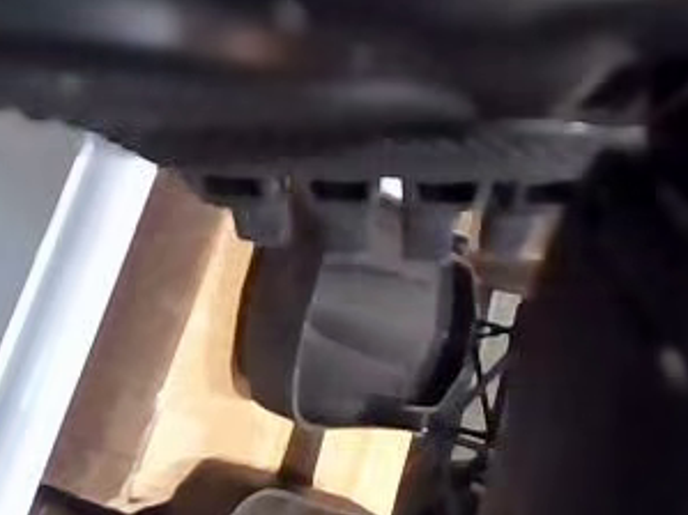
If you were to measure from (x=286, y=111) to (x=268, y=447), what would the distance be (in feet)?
1.257

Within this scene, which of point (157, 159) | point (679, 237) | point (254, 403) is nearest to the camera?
point (679, 237)

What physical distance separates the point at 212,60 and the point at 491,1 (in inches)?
0.81

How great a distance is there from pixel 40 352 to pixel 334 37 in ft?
0.941

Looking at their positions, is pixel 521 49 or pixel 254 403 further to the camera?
pixel 254 403

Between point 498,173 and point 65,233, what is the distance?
265 millimetres

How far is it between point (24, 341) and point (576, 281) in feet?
0.961

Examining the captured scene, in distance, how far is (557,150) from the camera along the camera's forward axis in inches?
2.59

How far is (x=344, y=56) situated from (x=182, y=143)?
0.024 m

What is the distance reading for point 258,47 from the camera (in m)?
0.052

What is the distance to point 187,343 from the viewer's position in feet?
1.099

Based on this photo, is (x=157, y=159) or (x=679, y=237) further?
(x=157, y=159)

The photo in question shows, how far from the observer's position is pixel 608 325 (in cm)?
5.3

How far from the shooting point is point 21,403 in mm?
301

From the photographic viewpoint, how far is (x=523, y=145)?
0.066 m

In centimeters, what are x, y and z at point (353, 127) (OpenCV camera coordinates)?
(0.1, -1.2, 6.4)

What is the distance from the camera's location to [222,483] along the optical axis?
1.175 ft

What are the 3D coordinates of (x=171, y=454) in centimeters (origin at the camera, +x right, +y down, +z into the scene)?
(-8.5, 9.8, 34.2)

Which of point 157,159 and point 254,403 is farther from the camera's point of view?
point 254,403

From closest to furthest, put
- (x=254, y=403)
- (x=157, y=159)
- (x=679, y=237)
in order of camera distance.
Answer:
(x=679, y=237)
(x=157, y=159)
(x=254, y=403)

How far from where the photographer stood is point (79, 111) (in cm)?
6.0

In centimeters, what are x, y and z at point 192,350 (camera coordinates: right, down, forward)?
(-7.3, 4.6, 33.8)

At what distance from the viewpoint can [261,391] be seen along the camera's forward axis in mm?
361
